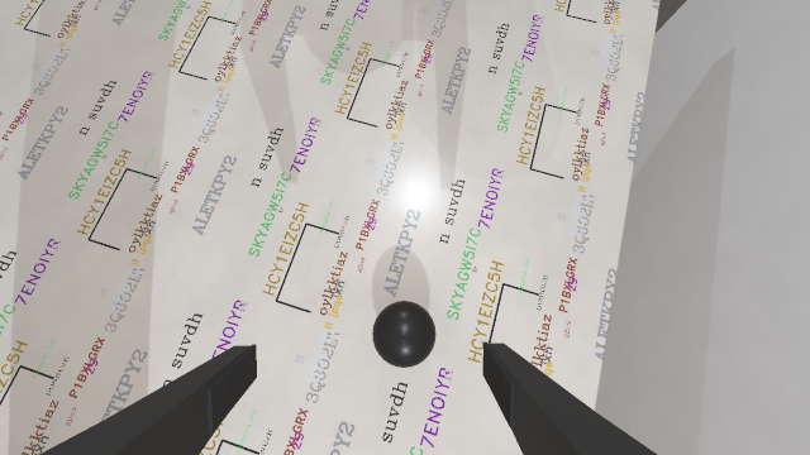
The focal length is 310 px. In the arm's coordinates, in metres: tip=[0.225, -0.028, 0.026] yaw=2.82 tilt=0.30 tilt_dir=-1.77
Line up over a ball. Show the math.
Ball: pixel (404, 334)
Where the gripper would land: (381, 341)
Offset right in the picture ≈ 0.014 m
Offset up in the picture ≈ 0.006 m
Picture right, in the arm's axes = (cos(yaw), sin(yaw)) = (cos(2.82), sin(2.82)) = (-0.949, 0.316)
Picture up, in the arm's axes = (-sin(yaw), cos(yaw)) = (-0.316, -0.949)
Move = offset right × picture right + offset up × picture up = 0.014 × (-0.949, 0.316) + 0.006 × (-0.316, -0.949) = (-0.015, -0.001) m
Goal = tip + move = (0.225, -0.028) + (-0.015, -0.001) = (0.210, -0.029) m
Distance to move = √((-0.015)² + (-0.001)²) = 0.015 m
Lined up before the move (within 0.02 m)? 0.015 < 0.02, so yes
